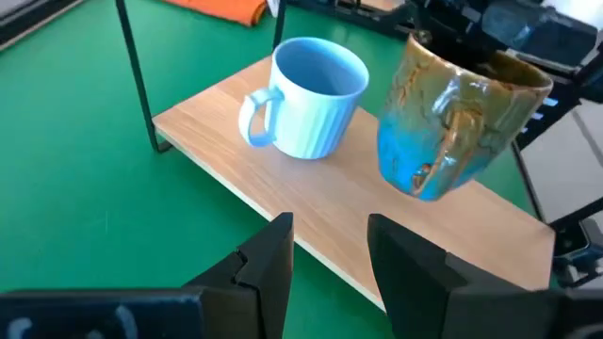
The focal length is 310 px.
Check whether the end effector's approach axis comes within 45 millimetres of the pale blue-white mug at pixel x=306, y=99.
yep

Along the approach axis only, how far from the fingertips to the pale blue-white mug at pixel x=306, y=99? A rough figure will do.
6 inches

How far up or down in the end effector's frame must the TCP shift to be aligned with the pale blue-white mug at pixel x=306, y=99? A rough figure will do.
up 1 inch

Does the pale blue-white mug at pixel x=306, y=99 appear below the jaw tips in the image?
nope

